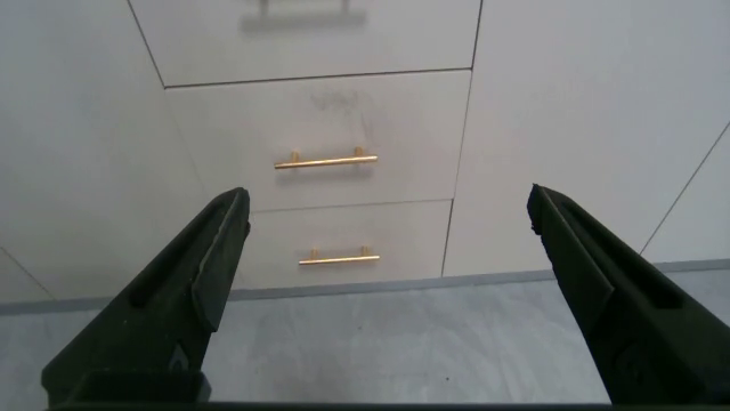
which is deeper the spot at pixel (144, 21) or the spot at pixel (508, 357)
The spot at pixel (508, 357).

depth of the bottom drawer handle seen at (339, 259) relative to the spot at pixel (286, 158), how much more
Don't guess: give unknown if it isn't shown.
Approximately 0.145 m.

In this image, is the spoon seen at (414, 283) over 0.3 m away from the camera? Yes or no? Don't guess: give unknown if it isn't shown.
unknown

